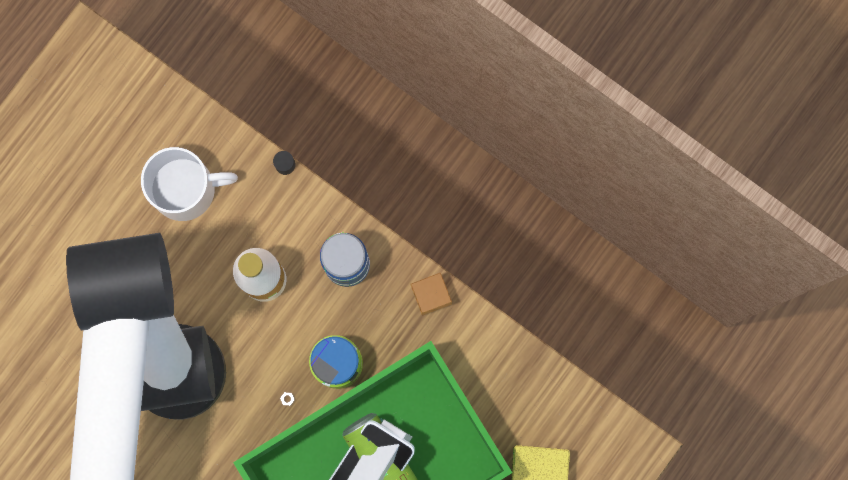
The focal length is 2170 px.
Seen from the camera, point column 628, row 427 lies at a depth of 2.92 meters.
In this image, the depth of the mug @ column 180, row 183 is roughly 2.95 meters.
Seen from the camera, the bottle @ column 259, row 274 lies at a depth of 2.74 meters.
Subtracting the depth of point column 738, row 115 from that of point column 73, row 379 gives -0.80 meters.
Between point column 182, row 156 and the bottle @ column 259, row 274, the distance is 0.27 meters.
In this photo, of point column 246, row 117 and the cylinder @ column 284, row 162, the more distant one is point column 246, row 117.
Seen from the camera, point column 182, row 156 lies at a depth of 2.93 meters.
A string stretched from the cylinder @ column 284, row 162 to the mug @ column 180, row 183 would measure 0.15 meters.
